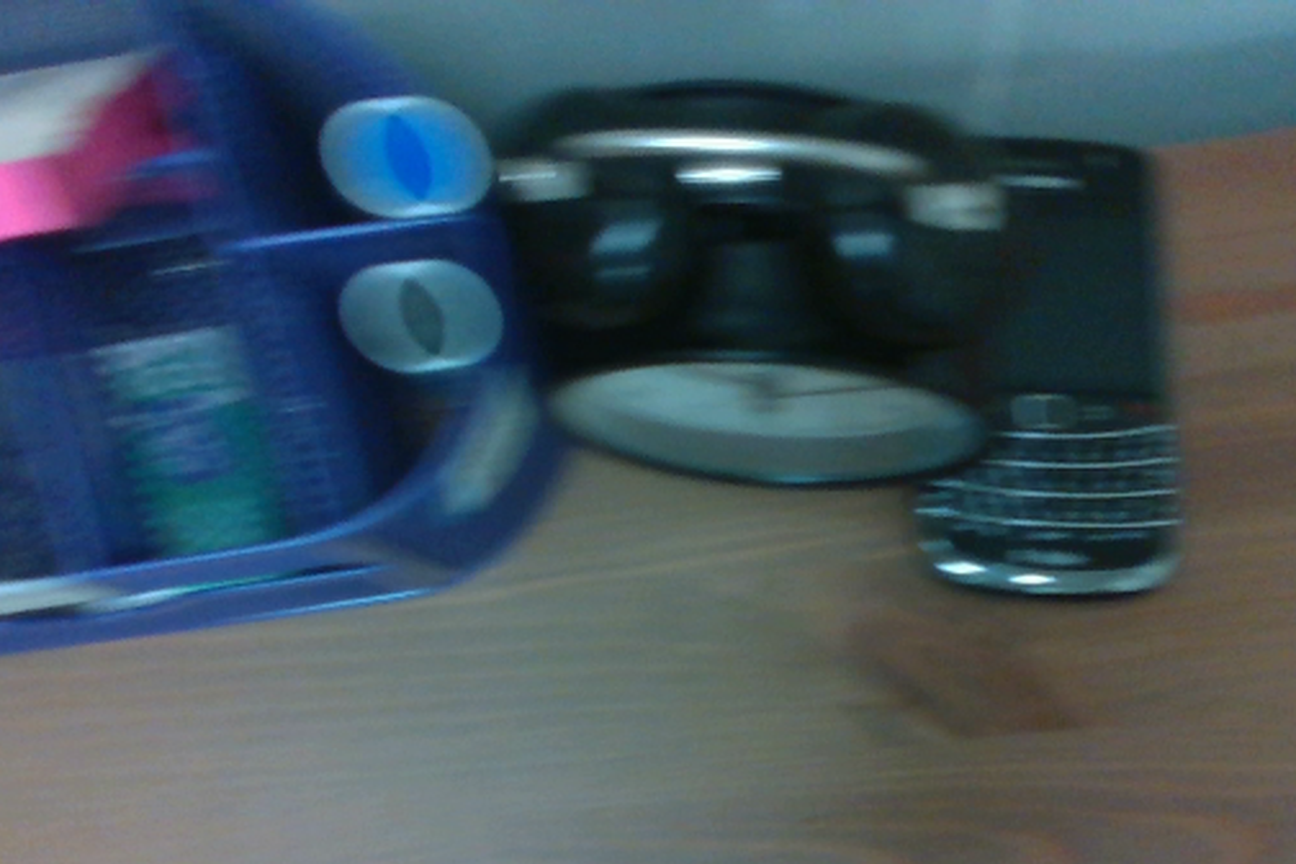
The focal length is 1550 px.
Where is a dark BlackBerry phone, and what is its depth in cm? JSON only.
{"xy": [1068, 507], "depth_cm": 40.0}
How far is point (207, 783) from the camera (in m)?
0.41
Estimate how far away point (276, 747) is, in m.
0.41
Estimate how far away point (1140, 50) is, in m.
0.45
